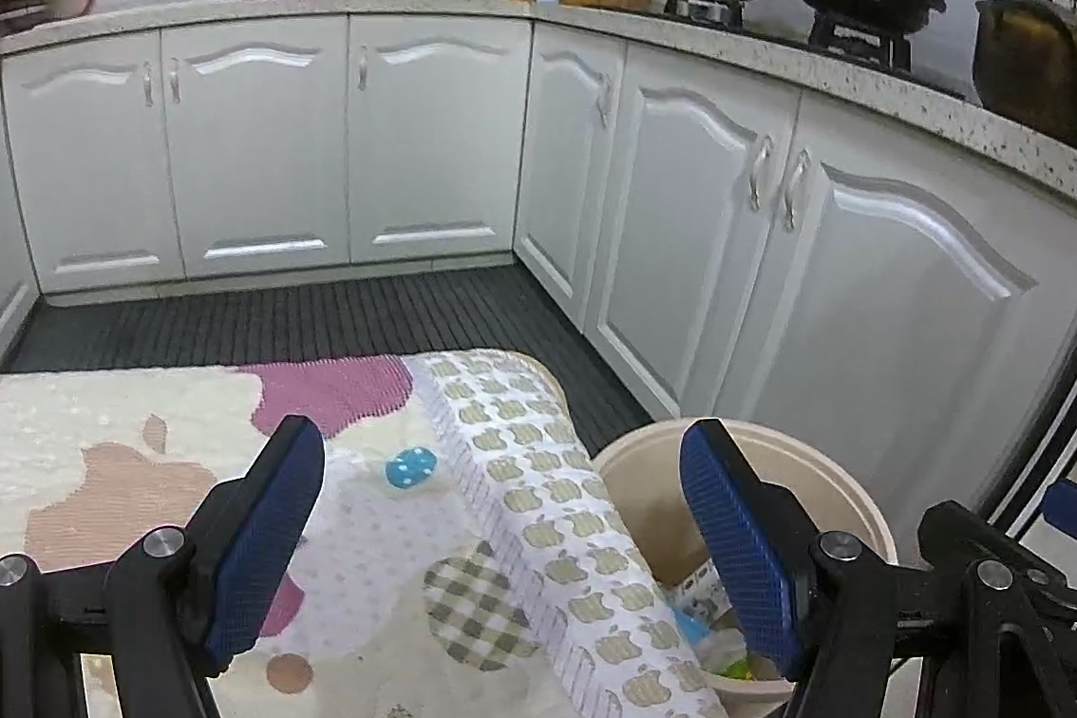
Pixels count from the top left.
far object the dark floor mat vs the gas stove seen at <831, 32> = dark floor mat
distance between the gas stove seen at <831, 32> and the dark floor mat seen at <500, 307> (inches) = 40
